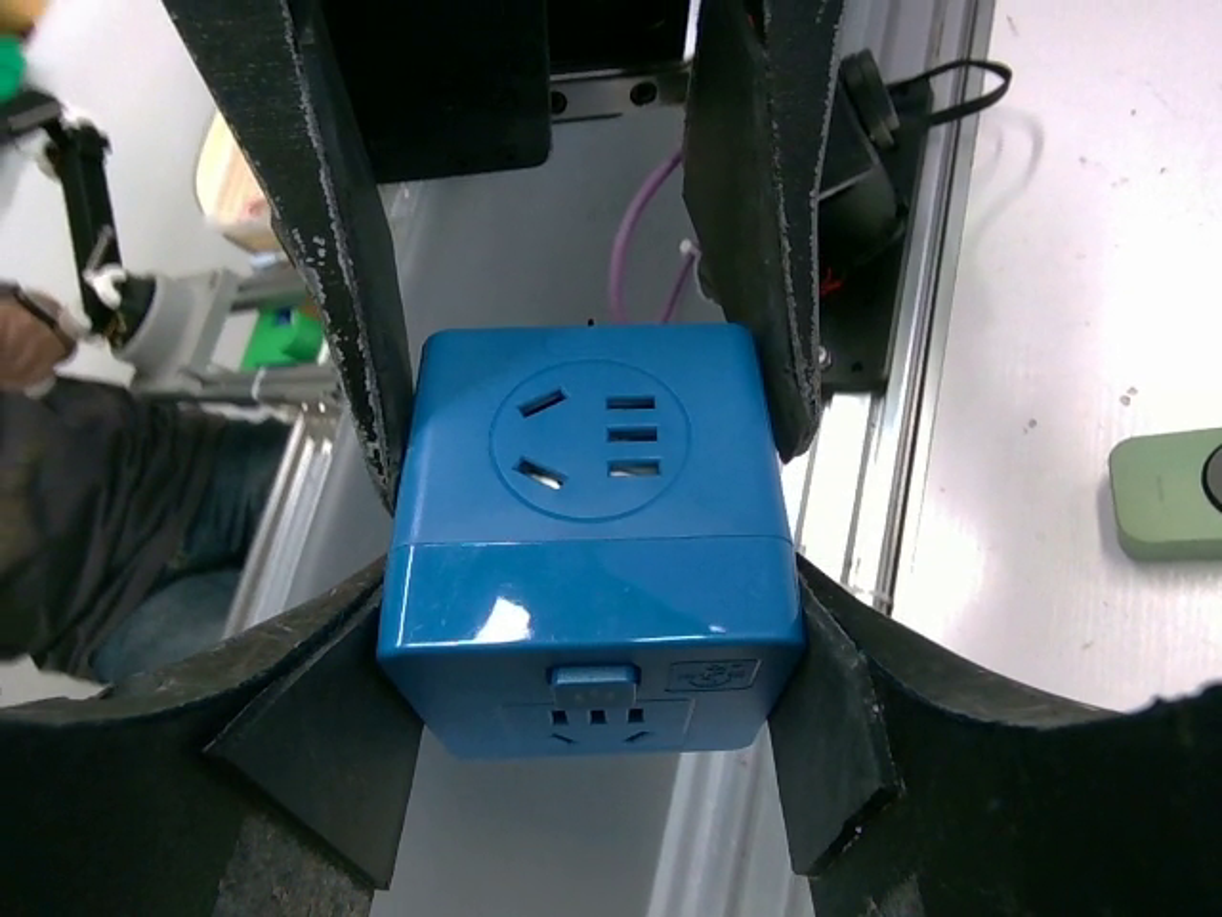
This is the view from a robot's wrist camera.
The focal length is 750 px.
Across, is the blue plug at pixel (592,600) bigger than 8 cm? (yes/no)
no

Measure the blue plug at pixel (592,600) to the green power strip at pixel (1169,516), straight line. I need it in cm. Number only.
28.8

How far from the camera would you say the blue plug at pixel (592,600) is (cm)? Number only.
10.3

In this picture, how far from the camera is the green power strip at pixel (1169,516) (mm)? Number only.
291

